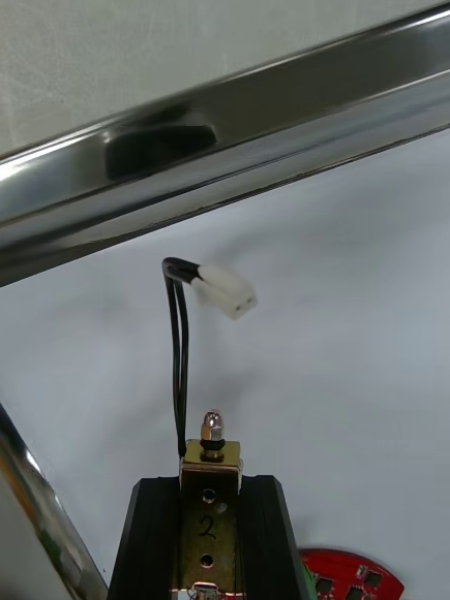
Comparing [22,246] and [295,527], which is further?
[295,527]

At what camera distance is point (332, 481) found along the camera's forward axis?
13.7 cm

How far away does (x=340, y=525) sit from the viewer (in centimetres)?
14.3

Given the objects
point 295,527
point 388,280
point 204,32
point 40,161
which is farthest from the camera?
point 295,527

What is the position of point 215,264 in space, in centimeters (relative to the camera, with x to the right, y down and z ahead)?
(-0.3, -1.0, 11.0)

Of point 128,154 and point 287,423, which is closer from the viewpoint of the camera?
point 128,154

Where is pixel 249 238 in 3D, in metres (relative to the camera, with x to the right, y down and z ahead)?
(0.007, -0.017, 0.110)

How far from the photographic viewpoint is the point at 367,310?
12.1cm

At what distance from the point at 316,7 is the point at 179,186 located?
0.192 feet

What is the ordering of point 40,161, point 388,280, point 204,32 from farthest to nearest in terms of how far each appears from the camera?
point 388,280 → point 204,32 → point 40,161

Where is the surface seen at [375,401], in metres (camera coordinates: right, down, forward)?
(0.048, 0.032, 0.131)

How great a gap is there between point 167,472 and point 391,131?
117 mm

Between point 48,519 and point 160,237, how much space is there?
0.094 meters

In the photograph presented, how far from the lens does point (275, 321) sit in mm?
118

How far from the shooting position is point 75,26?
0.093 meters

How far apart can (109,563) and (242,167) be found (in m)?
0.132

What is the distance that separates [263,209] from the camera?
0.356 feet

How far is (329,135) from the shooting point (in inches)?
3.52

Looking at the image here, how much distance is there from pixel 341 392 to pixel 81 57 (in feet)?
0.384

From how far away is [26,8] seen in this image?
9.0 centimetres

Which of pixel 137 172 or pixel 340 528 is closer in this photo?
pixel 137 172

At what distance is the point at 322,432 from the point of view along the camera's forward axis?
13.1cm

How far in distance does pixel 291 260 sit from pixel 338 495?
0.084 meters
